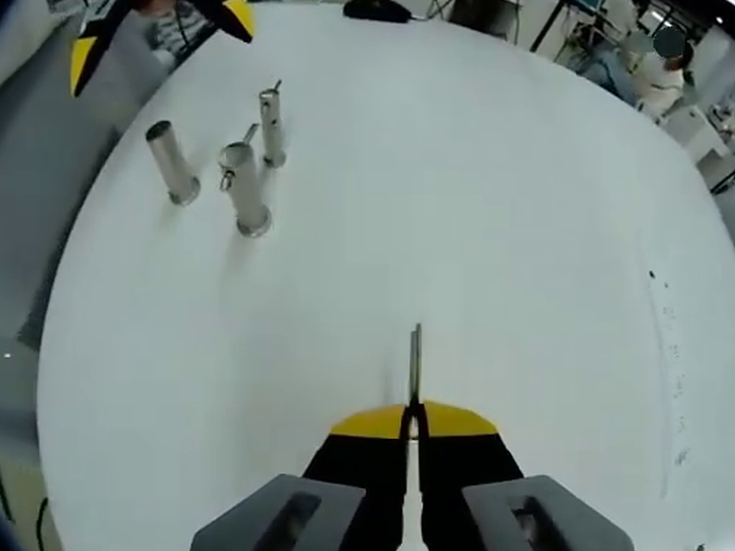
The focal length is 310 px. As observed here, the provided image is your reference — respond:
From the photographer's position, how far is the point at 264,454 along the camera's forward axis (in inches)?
5.72

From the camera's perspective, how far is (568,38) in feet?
4.19

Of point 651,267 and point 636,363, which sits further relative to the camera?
point 651,267

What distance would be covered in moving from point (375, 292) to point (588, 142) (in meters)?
0.37

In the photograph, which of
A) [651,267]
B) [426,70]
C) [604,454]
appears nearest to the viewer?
[604,454]

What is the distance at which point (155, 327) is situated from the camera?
16.3cm

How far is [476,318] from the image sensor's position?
193 mm

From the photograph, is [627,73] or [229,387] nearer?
[229,387]

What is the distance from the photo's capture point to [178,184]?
0.589 ft

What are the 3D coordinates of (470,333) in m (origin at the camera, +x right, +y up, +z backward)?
(0.065, -0.037, -0.189)

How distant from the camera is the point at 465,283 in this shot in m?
0.20

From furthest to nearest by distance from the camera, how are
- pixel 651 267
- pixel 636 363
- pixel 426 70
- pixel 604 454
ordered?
1. pixel 426 70
2. pixel 651 267
3. pixel 636 363
4. pixel 604 454

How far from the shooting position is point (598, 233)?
24.5 cm

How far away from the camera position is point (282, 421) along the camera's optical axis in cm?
15.4

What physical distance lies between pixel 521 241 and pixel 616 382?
150 millimetres

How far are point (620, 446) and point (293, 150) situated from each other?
14.43 inches

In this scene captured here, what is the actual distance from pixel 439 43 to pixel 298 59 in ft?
0.73

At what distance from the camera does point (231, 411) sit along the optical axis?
15.2cm

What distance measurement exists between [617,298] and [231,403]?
0.32m

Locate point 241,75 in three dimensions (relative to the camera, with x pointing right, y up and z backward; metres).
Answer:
(-0.147, 0.217, -0.268)

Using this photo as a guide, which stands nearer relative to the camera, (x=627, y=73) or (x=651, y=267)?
(x=651, y=267)

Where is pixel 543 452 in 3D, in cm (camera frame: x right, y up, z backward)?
(11.4, -12.2, -15.9)

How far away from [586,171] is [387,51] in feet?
0.96
